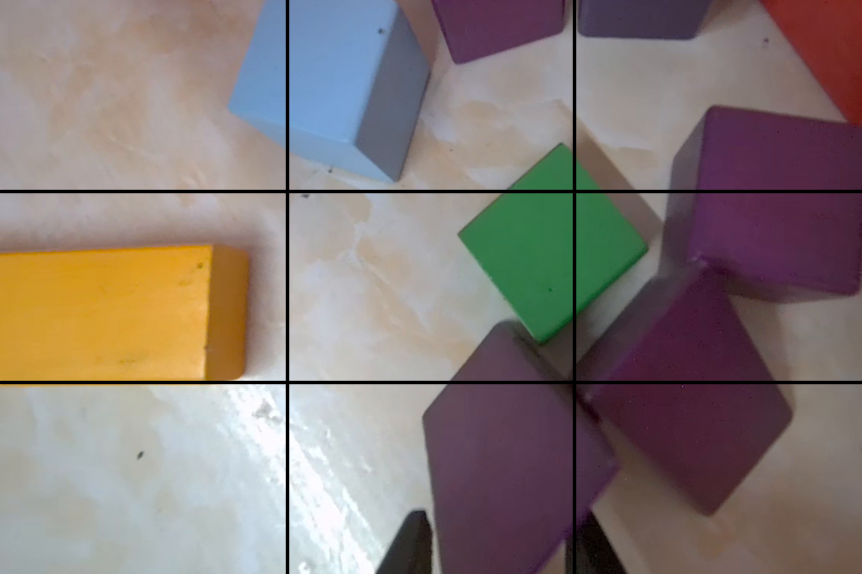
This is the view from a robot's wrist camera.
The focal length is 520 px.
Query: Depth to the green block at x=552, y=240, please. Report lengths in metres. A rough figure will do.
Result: 0.11 meters
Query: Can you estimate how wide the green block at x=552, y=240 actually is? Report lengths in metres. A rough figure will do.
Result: 0.03 meters
